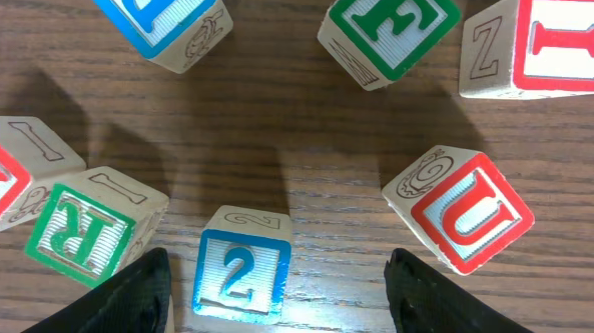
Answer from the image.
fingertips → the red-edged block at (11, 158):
89 mm
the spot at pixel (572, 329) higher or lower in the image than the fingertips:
lower
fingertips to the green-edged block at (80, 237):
63 mm
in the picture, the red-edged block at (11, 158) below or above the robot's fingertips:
above
